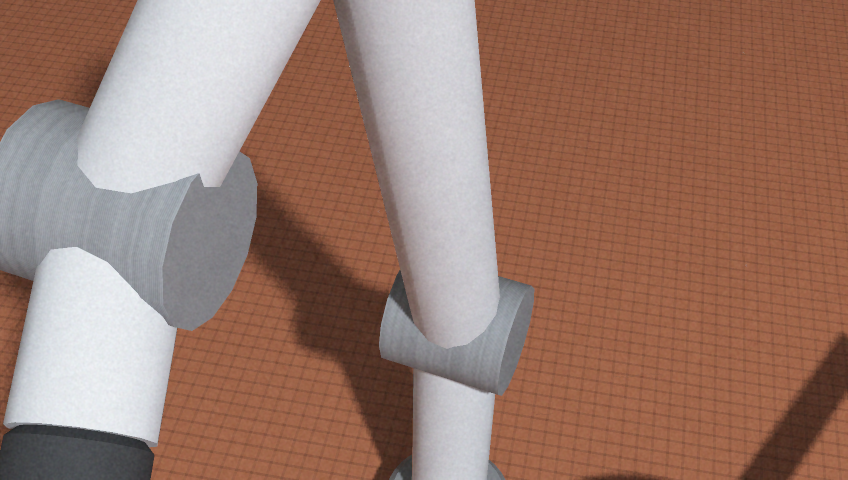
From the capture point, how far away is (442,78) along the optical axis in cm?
36.7

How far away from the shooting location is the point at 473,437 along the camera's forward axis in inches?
24.18

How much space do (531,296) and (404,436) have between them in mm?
220

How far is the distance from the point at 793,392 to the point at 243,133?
0.58 metres

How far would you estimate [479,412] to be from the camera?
60.1cm

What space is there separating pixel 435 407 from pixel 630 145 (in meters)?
0.46

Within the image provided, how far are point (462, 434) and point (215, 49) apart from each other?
1.161ft

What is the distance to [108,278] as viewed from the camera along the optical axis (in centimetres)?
32.7

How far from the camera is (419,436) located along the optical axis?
24.67 inches

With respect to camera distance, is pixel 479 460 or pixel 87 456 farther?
pixel 479 460

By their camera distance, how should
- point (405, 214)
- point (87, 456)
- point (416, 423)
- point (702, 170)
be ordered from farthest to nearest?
point (702, 170), point (416, 423), point (405, 214), point (87, 456)

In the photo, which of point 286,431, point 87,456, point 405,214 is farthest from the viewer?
point 286,431

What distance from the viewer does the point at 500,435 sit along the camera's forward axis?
2.498 feet

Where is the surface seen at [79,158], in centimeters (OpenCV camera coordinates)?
(-10.1, -2.4, 33.1)

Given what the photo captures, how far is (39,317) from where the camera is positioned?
1.073 ft

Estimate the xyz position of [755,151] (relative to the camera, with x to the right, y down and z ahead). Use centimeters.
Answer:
(28.9, -7.7, 98.2)

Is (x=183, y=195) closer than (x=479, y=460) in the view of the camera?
Yes

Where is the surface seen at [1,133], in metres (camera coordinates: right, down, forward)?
(-0.368, -0.093, 0.982)

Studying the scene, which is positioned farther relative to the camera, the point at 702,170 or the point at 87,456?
the point at 702,170

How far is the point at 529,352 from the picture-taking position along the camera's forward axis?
0.81m

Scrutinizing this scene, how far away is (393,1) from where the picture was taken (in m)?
0.33

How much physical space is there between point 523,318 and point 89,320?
0.950ft

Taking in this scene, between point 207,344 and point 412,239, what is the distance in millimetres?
392
